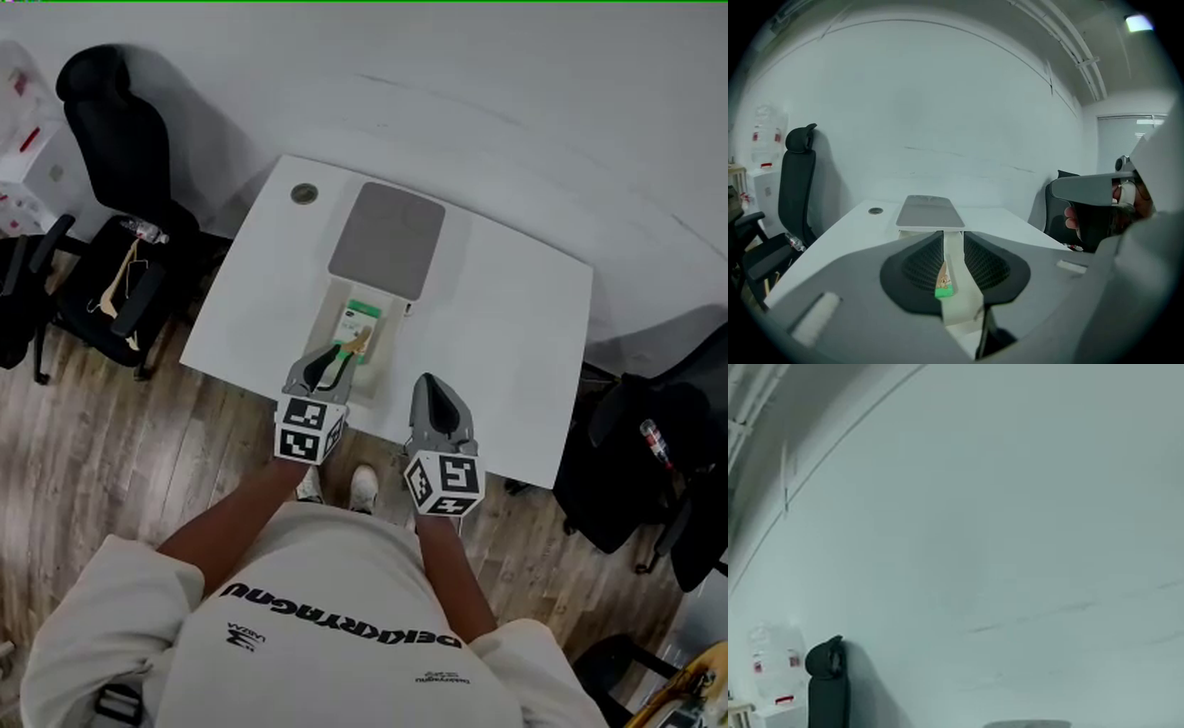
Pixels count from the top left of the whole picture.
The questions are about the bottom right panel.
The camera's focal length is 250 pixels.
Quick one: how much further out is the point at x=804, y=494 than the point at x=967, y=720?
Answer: The point at x=804, y=494 is farther from the camera than the point at x=967, y=720 by 33.6 inches.
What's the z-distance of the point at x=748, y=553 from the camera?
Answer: Measured from the camera, the point at x=748, y=553 is 82.9 inches away.
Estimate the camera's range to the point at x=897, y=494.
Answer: The estimated depth of the point at x=897, y=494 from the camera is 36.4 inches.
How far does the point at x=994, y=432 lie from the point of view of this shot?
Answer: Looking through the camera, the point at x=994, y=432 is about 29.4 inches away.
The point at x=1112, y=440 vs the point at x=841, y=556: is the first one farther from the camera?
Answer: no
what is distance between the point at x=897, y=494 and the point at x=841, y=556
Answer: The distance from the point at x=897, y=494 to the point at x=841, y=556 is 15.7 inches.
